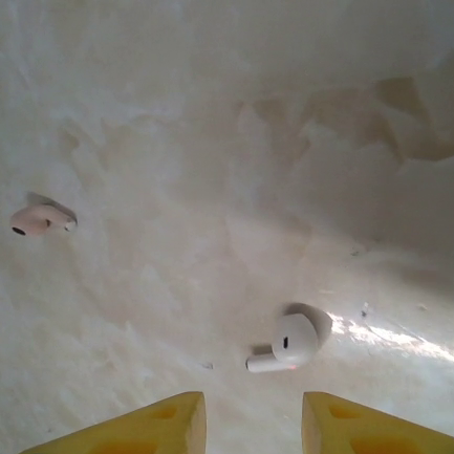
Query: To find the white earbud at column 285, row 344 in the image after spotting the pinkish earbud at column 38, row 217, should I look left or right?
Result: right
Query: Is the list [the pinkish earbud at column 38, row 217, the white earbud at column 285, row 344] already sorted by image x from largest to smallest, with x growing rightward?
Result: no
